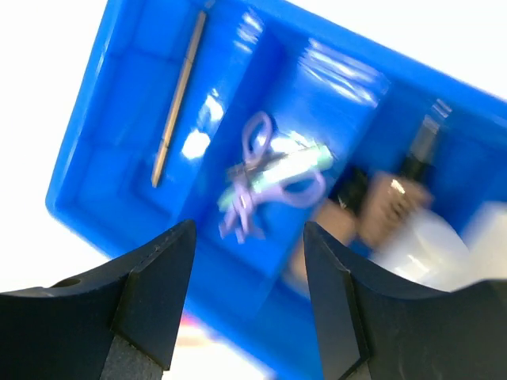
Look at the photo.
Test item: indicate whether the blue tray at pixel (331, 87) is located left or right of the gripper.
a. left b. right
b
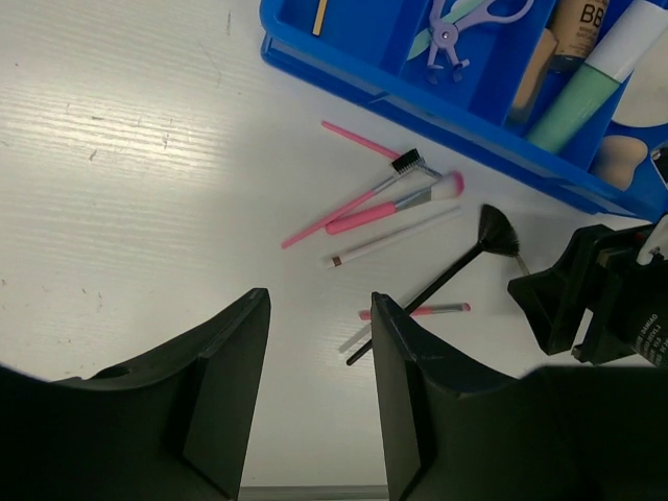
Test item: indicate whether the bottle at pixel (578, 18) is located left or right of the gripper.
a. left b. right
b
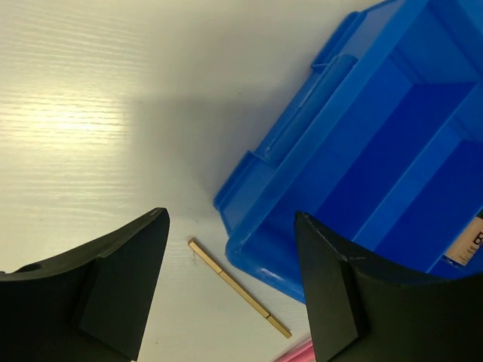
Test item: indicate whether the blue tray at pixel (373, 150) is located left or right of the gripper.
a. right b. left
a
